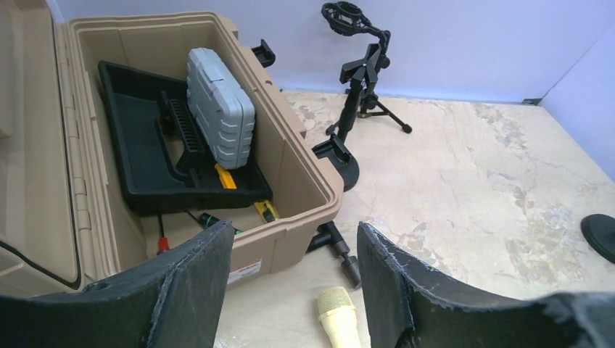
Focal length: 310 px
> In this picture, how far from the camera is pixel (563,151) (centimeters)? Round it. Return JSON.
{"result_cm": 76}
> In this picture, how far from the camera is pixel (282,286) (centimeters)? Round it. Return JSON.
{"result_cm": 44}
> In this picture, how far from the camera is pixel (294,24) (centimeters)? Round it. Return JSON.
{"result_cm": 64}
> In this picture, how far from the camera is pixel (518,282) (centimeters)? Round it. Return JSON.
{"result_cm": 51}
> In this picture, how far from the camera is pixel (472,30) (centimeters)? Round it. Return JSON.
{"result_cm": 71}
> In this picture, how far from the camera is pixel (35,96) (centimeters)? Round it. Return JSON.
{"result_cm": 32}
